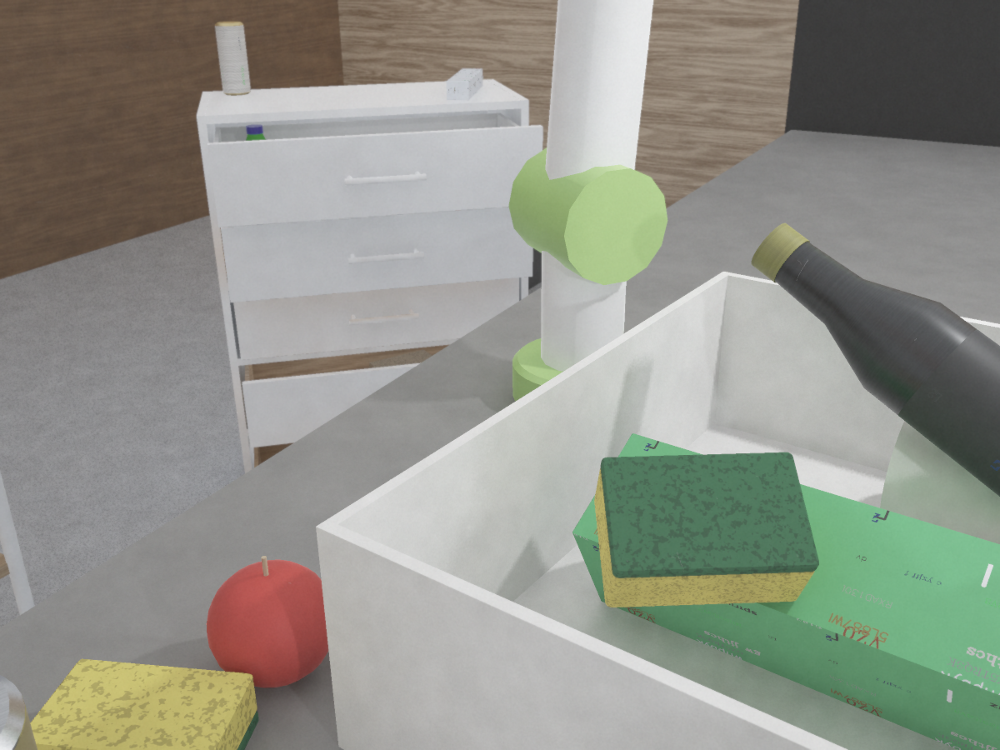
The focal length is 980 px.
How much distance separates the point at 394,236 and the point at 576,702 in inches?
58.11

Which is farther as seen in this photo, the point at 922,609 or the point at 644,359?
the point at 644,359

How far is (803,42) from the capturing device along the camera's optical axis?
1.757 metres

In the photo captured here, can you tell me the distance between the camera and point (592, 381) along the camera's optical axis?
55.6 cm

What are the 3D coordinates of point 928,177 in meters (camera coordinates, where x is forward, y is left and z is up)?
(1.462, -0.643, 0.295)

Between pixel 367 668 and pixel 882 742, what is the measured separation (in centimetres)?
23.7

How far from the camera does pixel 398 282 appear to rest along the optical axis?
179.4cm

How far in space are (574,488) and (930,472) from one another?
0.199m

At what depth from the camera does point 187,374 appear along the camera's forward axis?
2625mm

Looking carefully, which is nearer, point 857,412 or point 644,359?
point 644,359

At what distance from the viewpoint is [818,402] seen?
679 millimetres

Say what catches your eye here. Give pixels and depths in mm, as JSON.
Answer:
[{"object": "sponge", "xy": [702, 529], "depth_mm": 413}]

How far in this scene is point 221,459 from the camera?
7.210ft

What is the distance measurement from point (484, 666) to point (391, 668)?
0.181 feet

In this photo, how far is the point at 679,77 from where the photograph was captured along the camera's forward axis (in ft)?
12.430

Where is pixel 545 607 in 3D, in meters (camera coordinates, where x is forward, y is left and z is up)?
(0.537, -0.025, -0.128)

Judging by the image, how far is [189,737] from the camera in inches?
16.47
